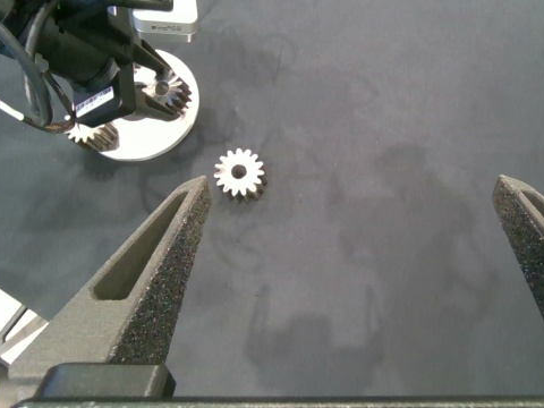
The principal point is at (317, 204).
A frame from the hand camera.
Query: Please provide the camera-relative position of the white disc as an (x, y, z) triple in centimeters, using the convention x right, y up, z backward.
Result: (-18.1, 7.4, -39.6)
Query: The camera defines the axes x right, y up, z backward. What's the position of the gear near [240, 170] relative to it in centimeters?
Result: (-8.1, 3.6, -38.7)
